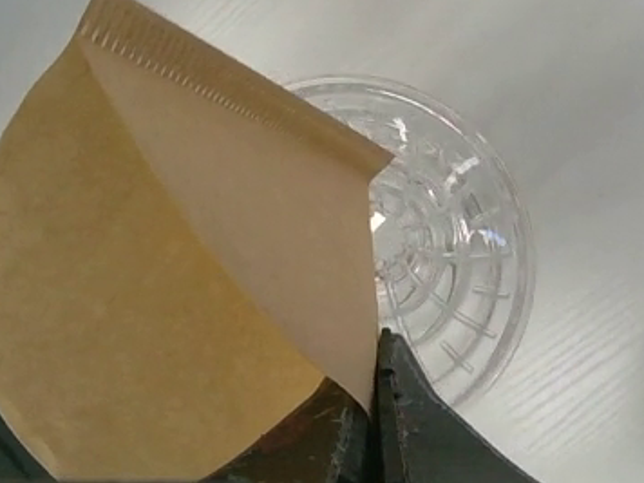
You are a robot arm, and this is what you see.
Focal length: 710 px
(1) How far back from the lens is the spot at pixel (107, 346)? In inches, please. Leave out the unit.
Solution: 5.6
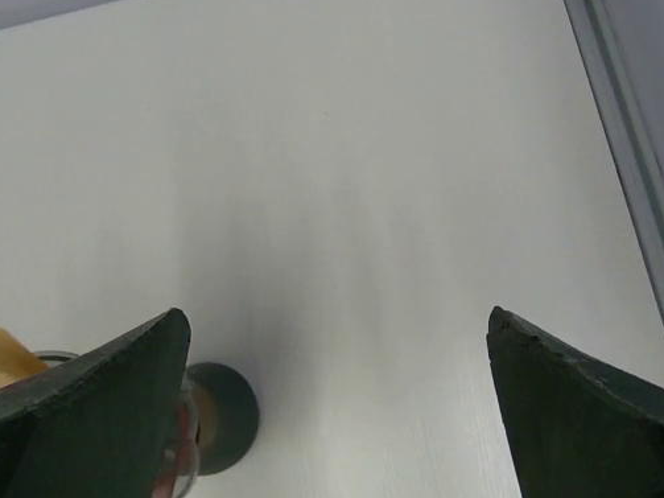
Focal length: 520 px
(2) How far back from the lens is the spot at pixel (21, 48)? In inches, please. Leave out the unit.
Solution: 21.6
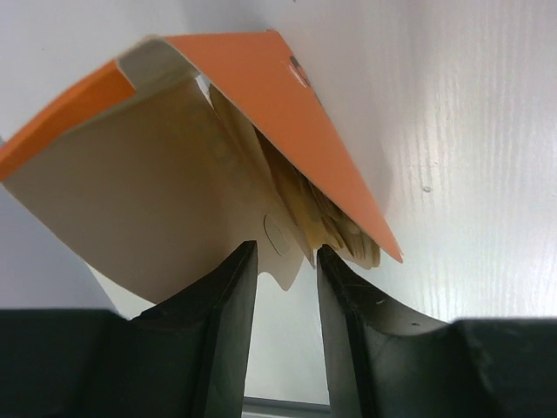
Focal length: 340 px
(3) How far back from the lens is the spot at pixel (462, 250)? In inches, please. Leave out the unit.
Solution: 7.9
